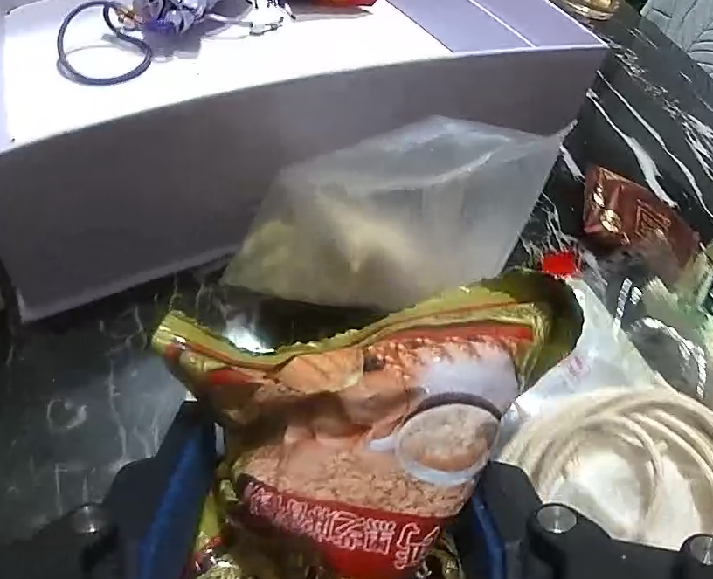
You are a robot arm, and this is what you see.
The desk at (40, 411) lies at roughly 11.9 centimetres from the camera.
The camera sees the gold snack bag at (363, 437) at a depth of 8.1 centimetres.
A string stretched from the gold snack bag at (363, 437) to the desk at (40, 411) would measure 9.2 centimetres.
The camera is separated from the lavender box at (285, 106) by 12.7 centimetres.
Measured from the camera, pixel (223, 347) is 9.7 centimetres away.
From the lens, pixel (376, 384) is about 8.2 centimetres away.
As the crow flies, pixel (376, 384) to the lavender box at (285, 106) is 7.8 centimetres.
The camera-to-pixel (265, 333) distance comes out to 14.7 centimetres.
